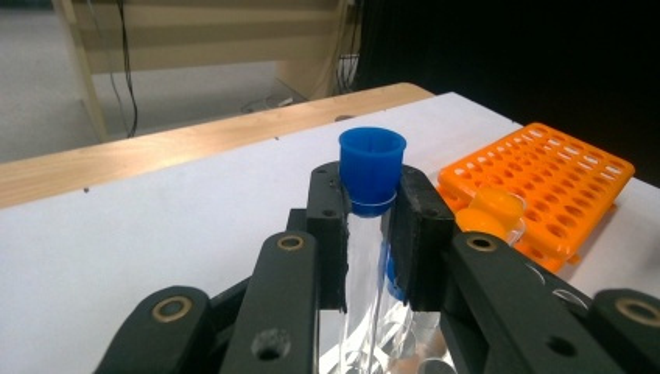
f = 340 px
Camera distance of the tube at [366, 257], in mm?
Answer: around 100 mm
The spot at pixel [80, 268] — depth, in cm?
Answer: around 23.3 cm
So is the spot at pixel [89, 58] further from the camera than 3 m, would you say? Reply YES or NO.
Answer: NO
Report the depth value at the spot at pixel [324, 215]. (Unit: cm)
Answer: around 8.1 cm
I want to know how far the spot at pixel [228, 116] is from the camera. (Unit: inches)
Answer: around 70.5 in
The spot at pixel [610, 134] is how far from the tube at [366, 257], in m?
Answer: around 1.137 m
